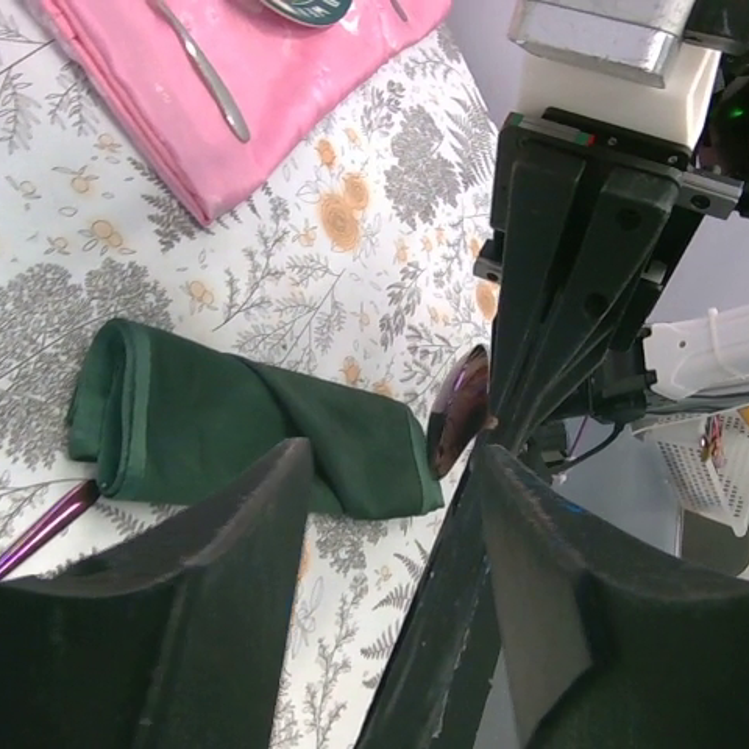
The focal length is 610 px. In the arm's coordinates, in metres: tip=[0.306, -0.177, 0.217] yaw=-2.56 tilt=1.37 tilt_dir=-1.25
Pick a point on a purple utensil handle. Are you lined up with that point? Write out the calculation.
Purple utensil handle: pixel (72, 506)
Where the gripper would land if lowered straight down: (40, 521)
Gap right in the image: about 0.013 m
Gap up in the image: about 0.008 m
Image right, in the arm's axes = (cos(yaw), sin(yaw)) = (cos(-2.56), sin(-2.56)) = (-0.836, -0.549)
Image up, in the arm's axes = (-sin(yaw), cos(yaw)) = (0.549, -0.836)
Move = gap right * image right + gap up * image up = 0.013 * (-0.836, -0.549) + 0.008 * (0.549, -0.836) = (-0.006, -0.014) m
Goal = tip + move = (0.306, -0.177) + (-0.006, -0.014) = (0.300, -0.191) m
Distance to move = sqrt((-0.006)^2 + (-0.014)^2) = 0.015 m
Lined up (within 0.02 m)? 0.015 < 0.02, so yes
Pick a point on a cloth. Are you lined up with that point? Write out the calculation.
Cloth: pixel (172, 414)
Where the gripper would land if lowered straight down: (40, 521)
Gap right in the image: about 0.038 m
Gap up in the image: about 0.053 m
Image right, in the arm's axes = (cos(yaw), sin(yaw)) = (cos(-2.56), sin(-2.56)) = (-0.836, -0.549)
Image up, in the arm's axes = (-sin(yaw), cos(yaw)) = (0.549, -0.836)
Move = gap right * image right + gap up * image up = 0.038 * (-0.836, -0.549) + 0.053 * (0.549, -0.836) = (-0.003, -0.065) m
Goal = tip + move = (0.306, -0.177) + (-0.003, -0.065) = (0.303, -0.242) m
Distance to move = sqrt((-0.003)^2 + (-0.065)^2) = 0.065 m
Lined up (within 0.02 m)? 0.065 >= 0.02, so no
